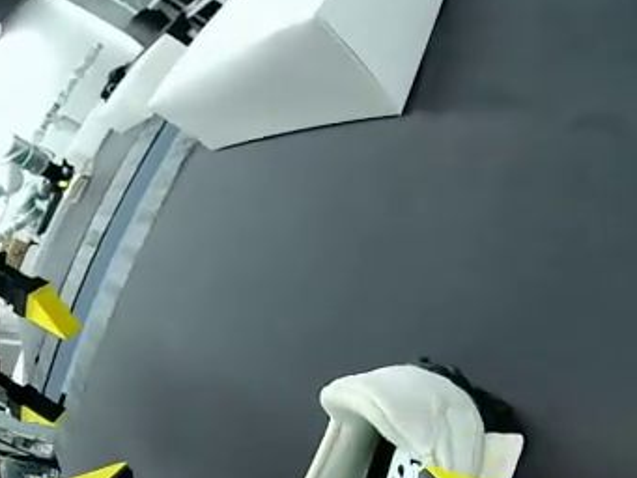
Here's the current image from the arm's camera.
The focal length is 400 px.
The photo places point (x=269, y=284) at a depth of 388 millimeters.
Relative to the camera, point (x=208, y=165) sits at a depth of 636 millimeters.
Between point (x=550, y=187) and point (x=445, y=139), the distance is 111 millimeters.
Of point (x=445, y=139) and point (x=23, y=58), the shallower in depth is point (x=445, y=139).
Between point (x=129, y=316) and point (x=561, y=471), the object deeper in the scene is point (x=129, y=316).
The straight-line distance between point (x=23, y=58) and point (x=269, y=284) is 4781 millimeters.
